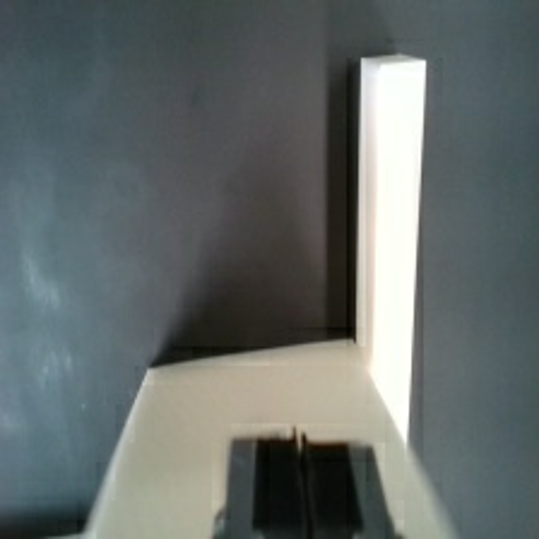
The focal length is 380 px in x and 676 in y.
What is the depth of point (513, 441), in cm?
24.9
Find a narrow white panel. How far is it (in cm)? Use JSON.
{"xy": [391, 217], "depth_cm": 18.0}
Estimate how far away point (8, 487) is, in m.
0.224
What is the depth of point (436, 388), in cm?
23.6
